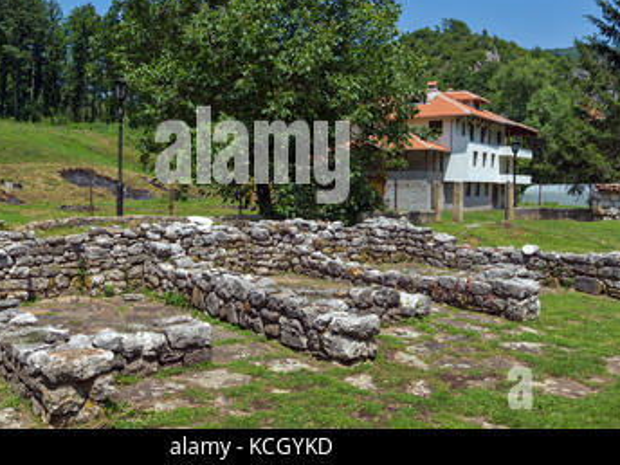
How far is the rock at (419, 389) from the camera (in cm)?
569.9
